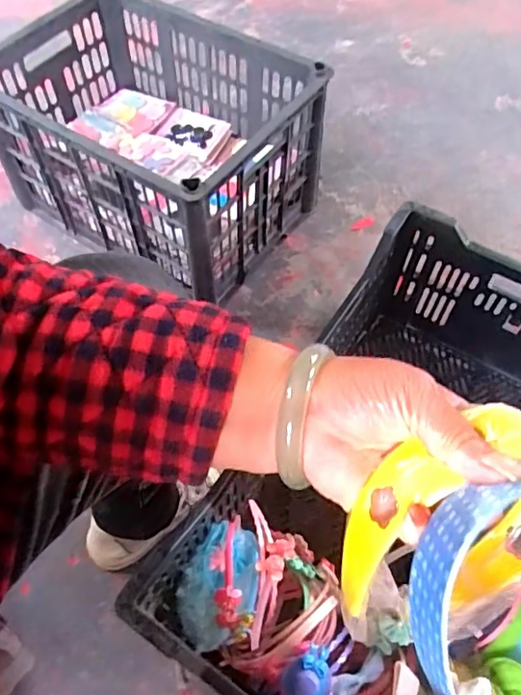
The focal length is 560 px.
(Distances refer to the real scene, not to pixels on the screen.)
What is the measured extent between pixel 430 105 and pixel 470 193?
0.952ft

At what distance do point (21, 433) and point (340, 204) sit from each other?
2.950 feet

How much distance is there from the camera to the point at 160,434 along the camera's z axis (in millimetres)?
279

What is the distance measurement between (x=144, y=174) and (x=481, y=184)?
69.3 cm

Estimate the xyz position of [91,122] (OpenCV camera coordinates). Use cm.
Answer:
(-32.4, -42.8, 106.5)

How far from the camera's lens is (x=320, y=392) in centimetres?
27.4

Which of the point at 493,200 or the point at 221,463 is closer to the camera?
the point at 221,463

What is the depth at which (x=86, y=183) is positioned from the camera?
0.903 metres

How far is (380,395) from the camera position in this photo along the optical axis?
263 mm

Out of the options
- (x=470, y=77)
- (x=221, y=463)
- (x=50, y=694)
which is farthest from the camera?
(x=470, y=77)

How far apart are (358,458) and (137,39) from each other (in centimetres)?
103.7

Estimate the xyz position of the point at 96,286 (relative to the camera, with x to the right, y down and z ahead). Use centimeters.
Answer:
(-9.2, -3.4, 31.0)

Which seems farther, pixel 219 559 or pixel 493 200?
pixel 493 200

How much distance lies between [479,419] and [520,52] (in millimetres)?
1336

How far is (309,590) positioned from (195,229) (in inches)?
18.76

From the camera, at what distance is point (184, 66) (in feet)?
3.343

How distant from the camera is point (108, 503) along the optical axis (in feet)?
1.948

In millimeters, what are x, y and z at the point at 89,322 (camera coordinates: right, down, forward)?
(-89, -13, 286)

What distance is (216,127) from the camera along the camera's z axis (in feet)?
3.351

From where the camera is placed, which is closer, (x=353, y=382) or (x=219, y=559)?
(x=353, y=382)

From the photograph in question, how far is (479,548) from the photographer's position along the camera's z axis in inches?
13.65

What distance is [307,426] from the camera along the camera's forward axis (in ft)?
0.901

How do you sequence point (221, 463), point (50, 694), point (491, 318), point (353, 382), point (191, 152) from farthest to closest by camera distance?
point (191, 152), point (491, 318), point (50, 694), point (221, 463), point (353, 382)
